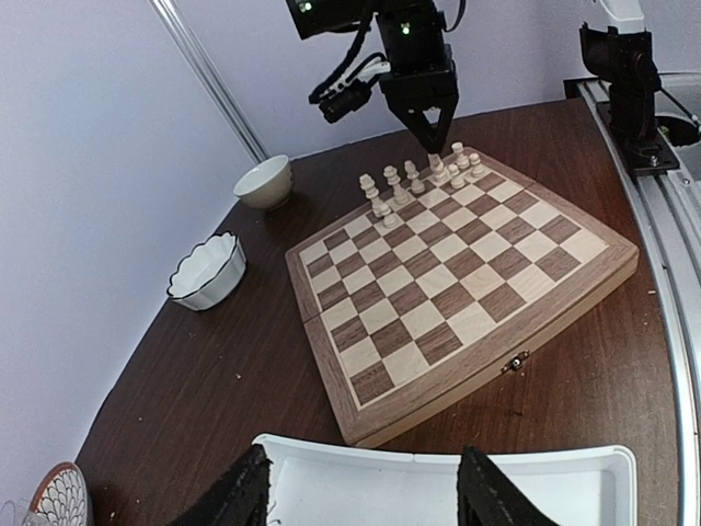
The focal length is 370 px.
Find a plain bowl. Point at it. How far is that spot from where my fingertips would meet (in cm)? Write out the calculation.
Where the fingertips would meet: pixel (365, 464), depth ~ 9.3 cm
Plain bowl: pixel (264, 189), depth ~ 58.6 cm
Ahead = object depth - fingertip depth = 58.6 - 9.3 = 49.3 cm
Right of the fingertips ~ -16.1 cm
Down from the fingertips ~ -19.4 cm
Total distance = sqrt(ahead**2 + right**2 + down**2) = sqrt(49.3**2 + (-16.1)**2 + (-19.4)**2) = 55.4 cm
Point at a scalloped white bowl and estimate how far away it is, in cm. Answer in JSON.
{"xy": [198, 271], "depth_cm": 57.4}
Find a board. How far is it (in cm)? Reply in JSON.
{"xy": [420, 309], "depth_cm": 31.3}
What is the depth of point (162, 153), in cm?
63.9
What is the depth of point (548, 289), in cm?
26.8
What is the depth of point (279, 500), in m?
0.258
